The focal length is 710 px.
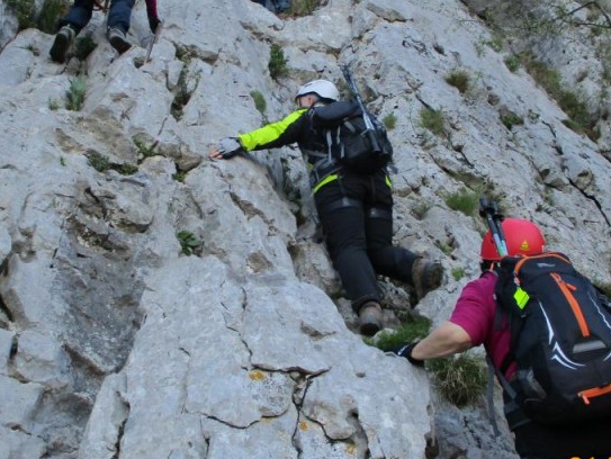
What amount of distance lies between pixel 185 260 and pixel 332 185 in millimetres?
1685

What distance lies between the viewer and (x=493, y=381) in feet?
16.1

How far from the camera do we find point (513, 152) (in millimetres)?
9827

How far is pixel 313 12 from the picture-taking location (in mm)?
10924

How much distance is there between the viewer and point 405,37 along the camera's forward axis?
1048 centimetres

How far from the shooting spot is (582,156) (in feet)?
33.8

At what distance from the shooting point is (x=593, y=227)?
9.19 m

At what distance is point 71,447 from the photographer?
461 cm

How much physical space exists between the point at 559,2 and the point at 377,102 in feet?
22.3

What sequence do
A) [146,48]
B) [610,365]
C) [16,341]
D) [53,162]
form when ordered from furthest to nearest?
1. [146,48]
2. [53,162]
3. [16,341]
4. [610,365]

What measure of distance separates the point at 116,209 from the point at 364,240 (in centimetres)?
221

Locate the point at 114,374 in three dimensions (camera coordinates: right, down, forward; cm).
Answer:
(-130, 97, 484)

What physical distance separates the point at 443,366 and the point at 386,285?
5.09 ft

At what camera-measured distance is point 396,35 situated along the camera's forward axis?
10399 millimetres

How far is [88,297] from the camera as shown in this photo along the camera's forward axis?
530 cm

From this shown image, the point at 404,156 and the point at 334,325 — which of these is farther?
the point at 404,156

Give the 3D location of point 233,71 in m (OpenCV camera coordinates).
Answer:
(-0.84, -1.84, 8.17)

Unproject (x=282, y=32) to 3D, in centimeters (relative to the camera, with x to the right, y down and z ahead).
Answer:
(-33, -290, 1029)

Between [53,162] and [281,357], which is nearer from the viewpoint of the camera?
[281,357]

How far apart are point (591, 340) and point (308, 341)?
1777mm

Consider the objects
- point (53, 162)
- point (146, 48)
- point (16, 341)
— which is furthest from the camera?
point (146, 48)

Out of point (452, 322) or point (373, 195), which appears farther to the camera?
point (373, 195)

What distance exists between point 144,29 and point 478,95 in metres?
4.86
